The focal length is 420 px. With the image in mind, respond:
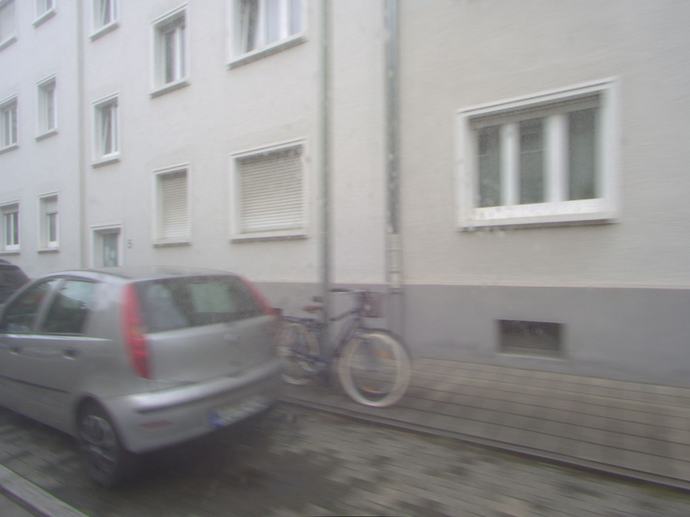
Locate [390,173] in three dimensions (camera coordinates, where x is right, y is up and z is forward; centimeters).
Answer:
(68, 120, 624)

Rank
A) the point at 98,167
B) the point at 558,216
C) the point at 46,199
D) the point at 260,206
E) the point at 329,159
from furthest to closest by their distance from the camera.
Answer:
the point at 46,199, the point at 98,167, the point at 260,206, the point at 558,216, the point at 329,159

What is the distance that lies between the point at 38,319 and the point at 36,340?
0.24 metres

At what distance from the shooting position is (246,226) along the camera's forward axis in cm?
796

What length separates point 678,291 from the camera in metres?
4.39

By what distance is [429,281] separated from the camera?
601cm

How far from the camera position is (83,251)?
1107 cm

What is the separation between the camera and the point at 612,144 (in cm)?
484

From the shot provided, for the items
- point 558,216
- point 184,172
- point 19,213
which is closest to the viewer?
point 558,216

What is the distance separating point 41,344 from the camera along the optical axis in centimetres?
337

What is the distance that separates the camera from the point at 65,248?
1148 cm

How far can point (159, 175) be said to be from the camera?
9.34 metres

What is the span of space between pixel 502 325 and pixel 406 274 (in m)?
1.50

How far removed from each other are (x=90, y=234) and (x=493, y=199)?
999 cm

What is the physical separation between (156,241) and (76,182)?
3922 millimetres

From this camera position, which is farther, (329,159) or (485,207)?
(485,207)

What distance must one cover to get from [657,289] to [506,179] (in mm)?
2129

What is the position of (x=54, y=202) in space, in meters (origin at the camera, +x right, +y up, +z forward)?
(-8.24, 1.53, 12.24)

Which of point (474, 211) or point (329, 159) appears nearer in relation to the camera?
point (329, 159)

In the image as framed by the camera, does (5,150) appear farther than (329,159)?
Yes

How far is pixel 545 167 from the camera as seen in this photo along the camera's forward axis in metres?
5.61

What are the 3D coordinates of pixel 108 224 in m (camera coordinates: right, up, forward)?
(-5.78, 0.80, 10.52)

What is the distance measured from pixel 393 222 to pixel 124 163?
7.29m
